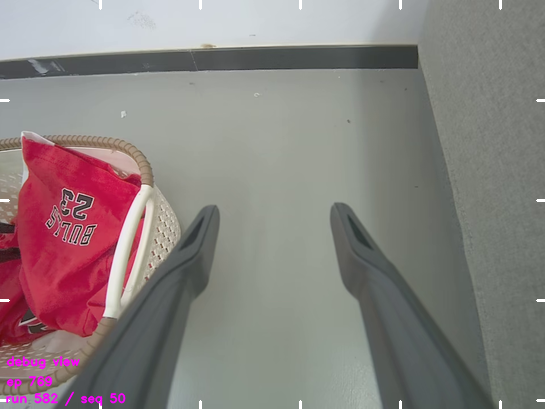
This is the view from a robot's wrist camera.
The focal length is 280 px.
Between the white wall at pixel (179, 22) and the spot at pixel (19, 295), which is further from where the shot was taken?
white wall at pixel (179, 22)
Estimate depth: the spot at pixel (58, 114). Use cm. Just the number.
51
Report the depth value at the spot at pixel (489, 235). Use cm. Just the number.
22
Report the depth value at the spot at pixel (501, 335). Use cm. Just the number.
20
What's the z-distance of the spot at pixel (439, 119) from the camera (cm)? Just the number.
31
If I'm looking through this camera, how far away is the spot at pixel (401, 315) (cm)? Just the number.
6
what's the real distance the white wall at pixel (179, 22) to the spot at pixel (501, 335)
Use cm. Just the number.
57
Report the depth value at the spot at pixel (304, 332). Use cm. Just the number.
33
